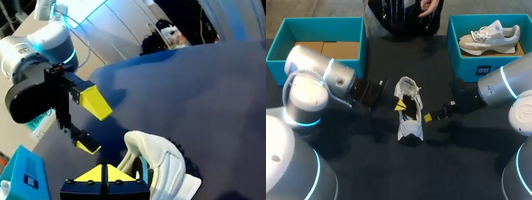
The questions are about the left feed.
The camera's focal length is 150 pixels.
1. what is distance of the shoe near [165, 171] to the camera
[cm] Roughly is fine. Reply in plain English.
The shoe near [165, 171] lies at roughly 13cm from the camera.
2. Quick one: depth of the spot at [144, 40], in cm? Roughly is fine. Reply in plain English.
Seen from the camera, the spot at [144, 40] lies at a depth of 243cm.
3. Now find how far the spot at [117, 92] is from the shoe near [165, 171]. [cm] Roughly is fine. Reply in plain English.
The vector from the shoe near [165, 171] to the spot at [117, 92] has a length of 42cm.
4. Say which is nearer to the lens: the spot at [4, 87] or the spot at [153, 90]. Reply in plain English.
From the camera's viewpoint, the closer of the spot at [4, 87] and the spot at [153, 90] is the spot at [153, 90].
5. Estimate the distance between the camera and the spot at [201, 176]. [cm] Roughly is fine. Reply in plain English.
The camera is separated from the spot at [201, 176] by 17cm.
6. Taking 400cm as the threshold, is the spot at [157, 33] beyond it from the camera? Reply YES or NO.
NO.
